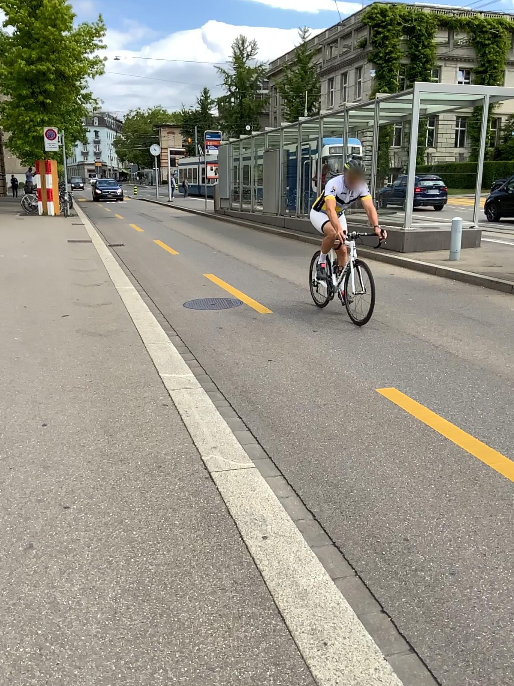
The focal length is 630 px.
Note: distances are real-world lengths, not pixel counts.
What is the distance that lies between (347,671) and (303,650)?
151mm

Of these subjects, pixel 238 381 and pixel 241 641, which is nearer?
pixel 241 641

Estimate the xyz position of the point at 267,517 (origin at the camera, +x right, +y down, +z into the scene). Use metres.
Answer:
(0.05, 0.76, 2.71)

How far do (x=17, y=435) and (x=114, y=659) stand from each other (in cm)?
188

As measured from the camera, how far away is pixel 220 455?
129 inches

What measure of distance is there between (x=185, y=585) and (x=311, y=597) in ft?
1.47

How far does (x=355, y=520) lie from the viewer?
2.85 m

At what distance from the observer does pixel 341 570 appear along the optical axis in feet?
8.18

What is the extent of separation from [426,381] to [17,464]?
296 centimetres

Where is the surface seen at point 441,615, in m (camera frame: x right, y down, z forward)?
(0.66, 0.97, 2.23)

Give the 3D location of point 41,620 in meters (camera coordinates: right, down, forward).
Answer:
(-0.70, 0.90, 2.01)

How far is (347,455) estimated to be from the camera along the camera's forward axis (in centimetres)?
351

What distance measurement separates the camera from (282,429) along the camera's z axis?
3.91m

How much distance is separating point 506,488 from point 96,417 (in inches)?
90.4

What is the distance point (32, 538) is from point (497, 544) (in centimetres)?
191

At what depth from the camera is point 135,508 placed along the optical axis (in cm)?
271

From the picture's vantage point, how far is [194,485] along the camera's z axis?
2.96 metres

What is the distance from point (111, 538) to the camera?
2.48 m

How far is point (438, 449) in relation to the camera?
3.53 metres
